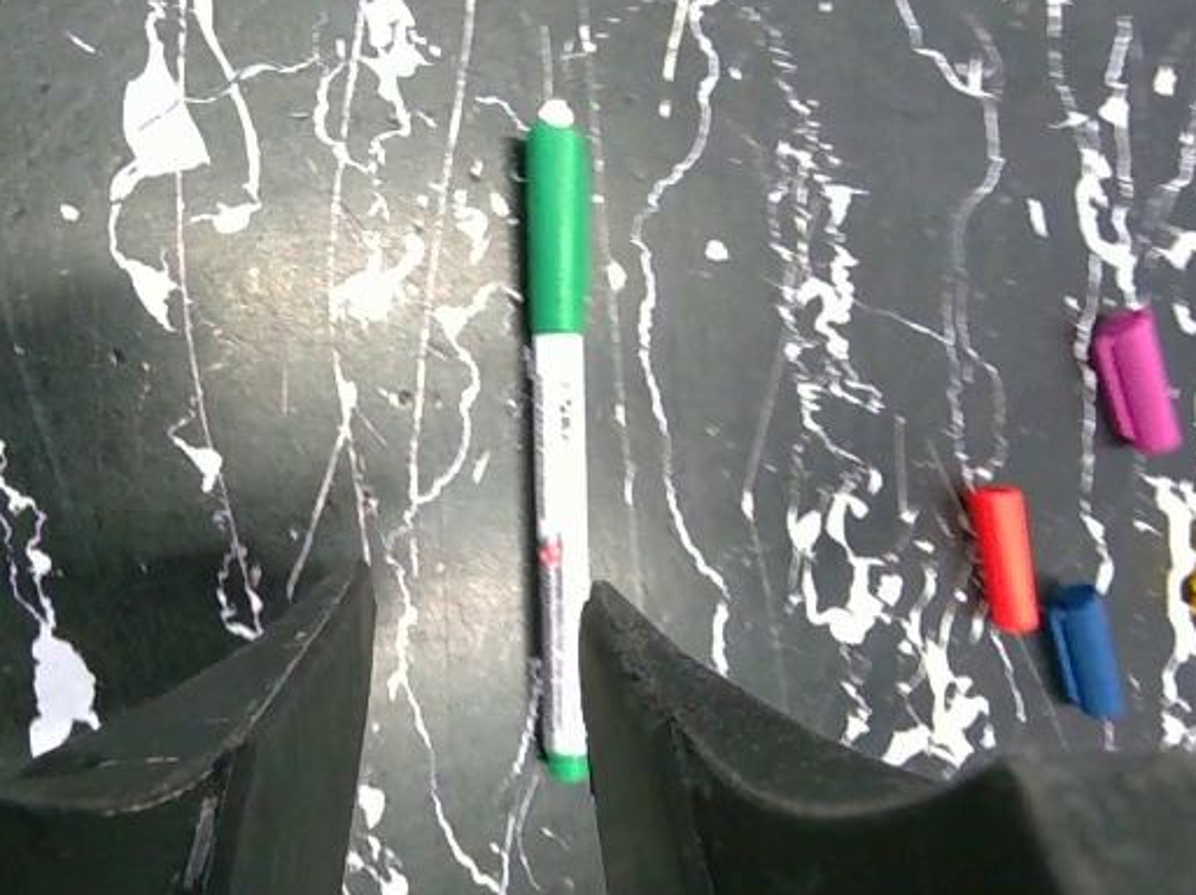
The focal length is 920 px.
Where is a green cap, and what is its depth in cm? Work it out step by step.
Position in the image: (558, 175)
Endpoints: (559, 101), (559, 332)
Size in the image = 332 - 101 = 231 px
Real size ≈ 5.0 cm
Distance from the camera = focal length × real size / size in the image = 920 × 5.0 / 231 = 19.9 cm
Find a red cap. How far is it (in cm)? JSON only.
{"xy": [998, 509], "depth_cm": 23.8}
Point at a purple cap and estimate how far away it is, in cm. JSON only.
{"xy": [1129, 350], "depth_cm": 24.9}
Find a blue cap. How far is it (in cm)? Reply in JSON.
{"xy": [1075, 611], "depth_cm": 25.6}
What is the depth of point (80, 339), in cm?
16.6
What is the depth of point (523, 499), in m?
0.20
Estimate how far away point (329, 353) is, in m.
0.18
